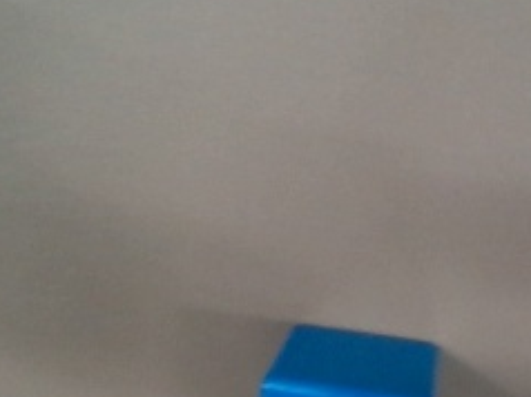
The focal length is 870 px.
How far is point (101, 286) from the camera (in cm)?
29.2
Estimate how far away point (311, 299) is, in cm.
28.6
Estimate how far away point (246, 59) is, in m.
0.265
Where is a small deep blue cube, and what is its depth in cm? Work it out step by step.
Pixel: (335, 378)
Edge pixels: (266, 379), (433, 379)
Apparent size = 433 - 266 = 167 px
True size ≈ 5.0 cm
Distance = focal length × true size / apparent size = 870 × 5.0 / 167 = 26.0 cm
